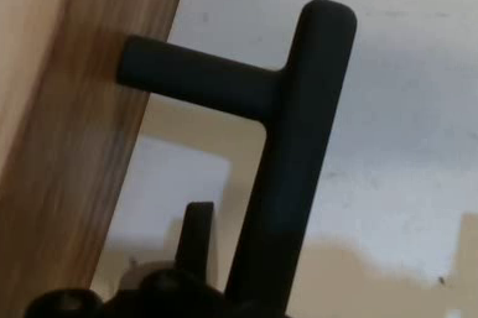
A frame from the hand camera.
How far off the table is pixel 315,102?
It's 0.085 m up.
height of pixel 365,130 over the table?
Its height is 0.000 m.
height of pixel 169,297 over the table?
Its height is 0.121 m.
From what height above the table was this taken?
The camera is at 0.248 m.
